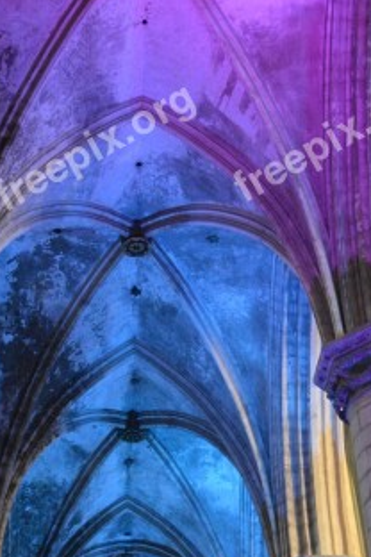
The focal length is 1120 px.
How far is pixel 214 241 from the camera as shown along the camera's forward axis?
17.0m

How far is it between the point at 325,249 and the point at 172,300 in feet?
19.2

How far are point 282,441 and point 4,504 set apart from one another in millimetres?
4456

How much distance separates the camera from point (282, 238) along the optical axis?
13.7m

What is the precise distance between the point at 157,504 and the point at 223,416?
5998 millimetres

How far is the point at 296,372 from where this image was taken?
1691 cm

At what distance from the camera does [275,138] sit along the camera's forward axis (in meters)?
13.6

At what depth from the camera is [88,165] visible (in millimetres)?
15563

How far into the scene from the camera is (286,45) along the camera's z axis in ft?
43.9

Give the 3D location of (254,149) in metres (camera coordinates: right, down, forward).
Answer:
(0.87, -1.64, 14.16)

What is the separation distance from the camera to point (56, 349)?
18.2m

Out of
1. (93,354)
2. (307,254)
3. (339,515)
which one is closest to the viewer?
(307,254)

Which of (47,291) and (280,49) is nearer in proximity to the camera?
(280,49)

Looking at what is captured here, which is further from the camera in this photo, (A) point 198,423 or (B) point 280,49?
(A) point 198,423

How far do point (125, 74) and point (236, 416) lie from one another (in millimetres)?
6223

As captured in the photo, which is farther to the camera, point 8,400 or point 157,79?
point 8,400

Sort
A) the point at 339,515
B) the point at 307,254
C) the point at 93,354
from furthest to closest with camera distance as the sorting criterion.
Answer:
1. the point at 93,354
2. the point at 339,515
3. the point at 307,254

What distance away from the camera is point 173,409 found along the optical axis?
20292mm

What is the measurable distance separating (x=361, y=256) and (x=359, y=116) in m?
1.59

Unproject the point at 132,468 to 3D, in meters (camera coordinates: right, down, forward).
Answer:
(-1.08, 3.85, 23.02)

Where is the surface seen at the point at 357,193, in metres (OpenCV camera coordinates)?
(1.89, -0.93, 12.37)

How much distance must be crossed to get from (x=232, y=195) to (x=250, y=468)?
460 cm

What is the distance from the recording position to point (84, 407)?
20.3 meters
